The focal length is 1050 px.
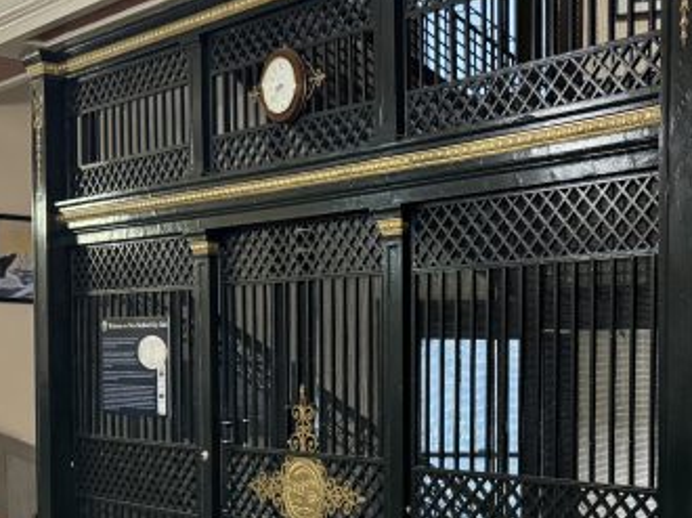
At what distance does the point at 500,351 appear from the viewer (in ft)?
10.1

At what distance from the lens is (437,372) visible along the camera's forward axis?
3.34 meters

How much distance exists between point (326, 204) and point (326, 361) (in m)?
0.55

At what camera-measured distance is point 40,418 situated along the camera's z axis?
512 centimetres

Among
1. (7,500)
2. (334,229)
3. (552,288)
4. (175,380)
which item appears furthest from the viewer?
(7,500)

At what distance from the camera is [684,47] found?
2527 mm

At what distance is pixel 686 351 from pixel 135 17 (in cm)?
301

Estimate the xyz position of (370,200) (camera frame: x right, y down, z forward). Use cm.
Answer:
(9, -19, 353)

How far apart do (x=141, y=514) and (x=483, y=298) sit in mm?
2167

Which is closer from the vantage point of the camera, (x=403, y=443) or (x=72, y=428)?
(x=403, y=443)

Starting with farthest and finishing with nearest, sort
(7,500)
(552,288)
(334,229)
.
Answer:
1. (7,500)
2. (334,229)
3. (552,288)

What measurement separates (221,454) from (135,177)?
1.29 metres

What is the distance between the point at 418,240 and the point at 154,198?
1520 mm

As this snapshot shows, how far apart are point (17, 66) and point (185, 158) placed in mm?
1708

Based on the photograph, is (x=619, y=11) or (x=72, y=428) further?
(x=72, y=428)

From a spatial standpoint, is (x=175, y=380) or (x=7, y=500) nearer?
(x=175, y=380)

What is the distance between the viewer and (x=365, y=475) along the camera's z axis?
3.54m

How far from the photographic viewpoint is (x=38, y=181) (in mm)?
5226

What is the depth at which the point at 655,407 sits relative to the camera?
2588 millimetres

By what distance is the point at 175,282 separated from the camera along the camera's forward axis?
178 inches

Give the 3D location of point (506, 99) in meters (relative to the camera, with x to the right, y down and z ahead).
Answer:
(0.47, -0.46, 3.11)

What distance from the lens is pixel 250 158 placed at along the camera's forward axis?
413 cm

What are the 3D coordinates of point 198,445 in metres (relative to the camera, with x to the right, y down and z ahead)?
(-0.58, 0.75, 4.30)
